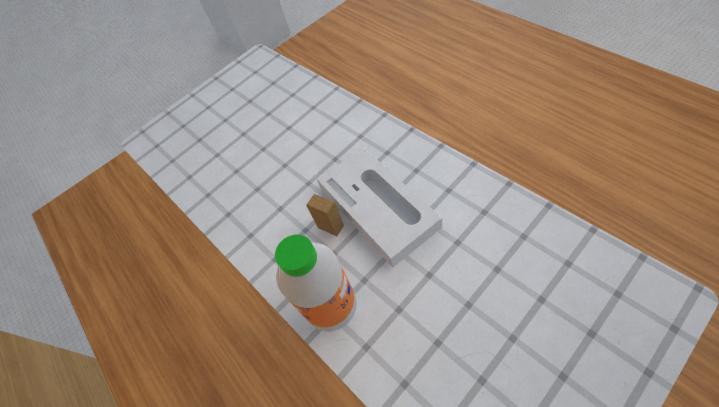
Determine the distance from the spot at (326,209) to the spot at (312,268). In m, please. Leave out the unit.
0.109
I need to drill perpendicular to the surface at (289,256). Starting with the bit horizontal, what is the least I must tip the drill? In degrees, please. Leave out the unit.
90
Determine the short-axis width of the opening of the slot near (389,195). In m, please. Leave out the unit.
0.020
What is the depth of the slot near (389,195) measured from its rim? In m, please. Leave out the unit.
0.020
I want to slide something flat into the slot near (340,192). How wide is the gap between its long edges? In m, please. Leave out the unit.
0.008
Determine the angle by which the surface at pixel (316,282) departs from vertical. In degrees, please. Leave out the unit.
30
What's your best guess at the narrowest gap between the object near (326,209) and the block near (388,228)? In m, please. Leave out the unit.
0.009
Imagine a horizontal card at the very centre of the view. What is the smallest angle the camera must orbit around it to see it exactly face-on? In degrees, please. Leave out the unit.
34
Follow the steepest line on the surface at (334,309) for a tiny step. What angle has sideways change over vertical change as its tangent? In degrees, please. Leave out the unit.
0
